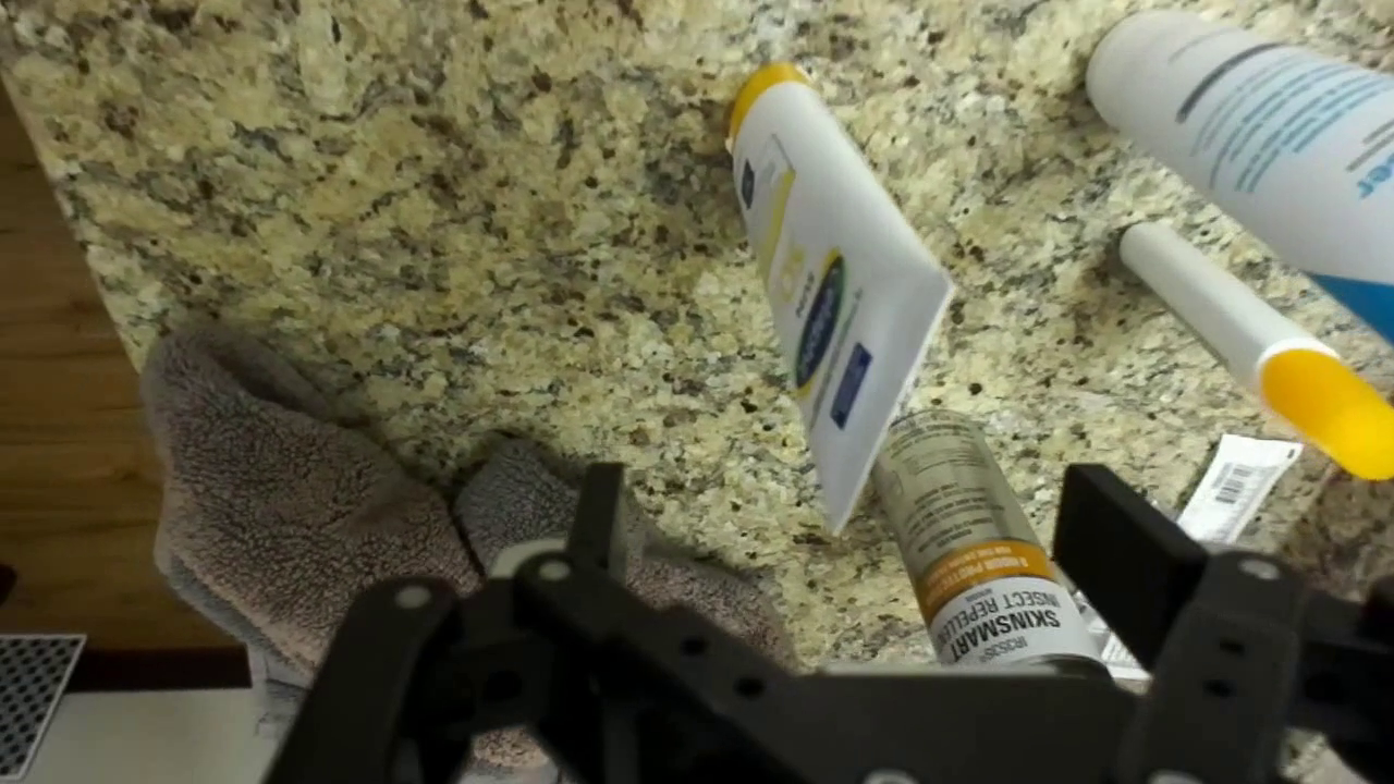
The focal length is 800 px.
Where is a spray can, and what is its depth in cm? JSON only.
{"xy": [968, 544], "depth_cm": 29.6}
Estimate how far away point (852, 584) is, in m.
0.418
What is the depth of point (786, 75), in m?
0.243
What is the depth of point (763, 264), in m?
0.212
